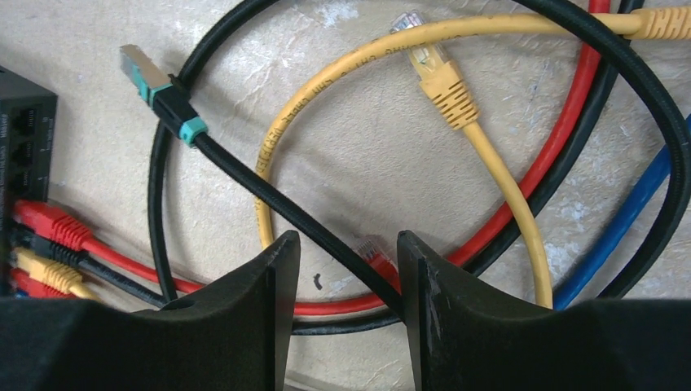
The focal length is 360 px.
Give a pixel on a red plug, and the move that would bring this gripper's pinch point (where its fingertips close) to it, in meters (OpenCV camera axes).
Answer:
(45, 220), offset (-0.146, -0.017, 0.020)

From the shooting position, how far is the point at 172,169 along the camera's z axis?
0.16m

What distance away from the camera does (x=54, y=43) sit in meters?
0.15

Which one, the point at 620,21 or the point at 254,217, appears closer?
the point at 620,21

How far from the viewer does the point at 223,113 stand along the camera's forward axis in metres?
0.15

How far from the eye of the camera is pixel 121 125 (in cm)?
16.1

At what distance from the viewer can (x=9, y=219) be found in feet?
0.55

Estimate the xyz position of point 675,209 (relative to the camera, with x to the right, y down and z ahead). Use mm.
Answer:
(111, 3, 120)

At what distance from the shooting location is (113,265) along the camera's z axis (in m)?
0.19

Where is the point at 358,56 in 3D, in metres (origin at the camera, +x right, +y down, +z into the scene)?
(0.002, -0.049, 0.121)

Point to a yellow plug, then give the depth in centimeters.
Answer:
(41, 270), 17.9 centimeters

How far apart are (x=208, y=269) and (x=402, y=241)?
106 millimetres

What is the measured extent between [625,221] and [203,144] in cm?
16.0

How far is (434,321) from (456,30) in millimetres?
89

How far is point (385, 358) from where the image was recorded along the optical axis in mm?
181

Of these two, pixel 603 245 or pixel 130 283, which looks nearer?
pixel 603 245

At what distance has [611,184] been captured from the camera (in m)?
0.13

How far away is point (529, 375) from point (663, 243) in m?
0.12

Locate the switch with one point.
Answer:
(20, 122)

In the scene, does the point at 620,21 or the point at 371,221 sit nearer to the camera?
the point at 620,21
